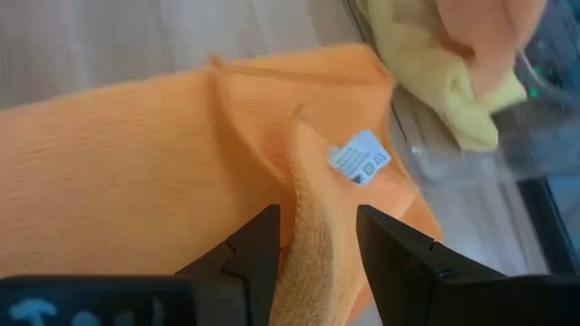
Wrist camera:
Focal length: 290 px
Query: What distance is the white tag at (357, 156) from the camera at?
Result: The depth is 128 mm.
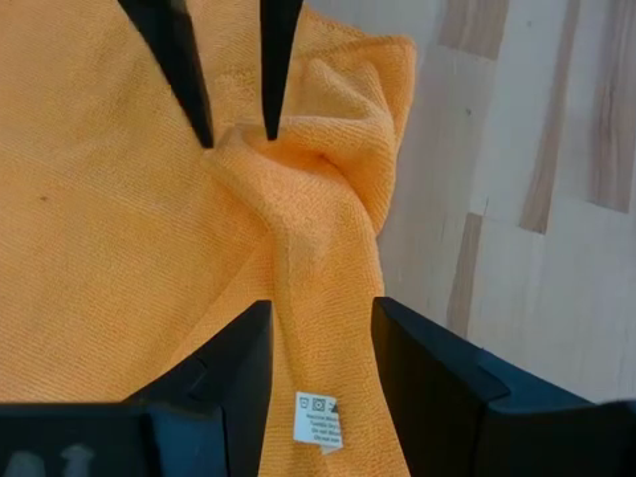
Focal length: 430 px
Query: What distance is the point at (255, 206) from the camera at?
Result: The depth is 181 mm.
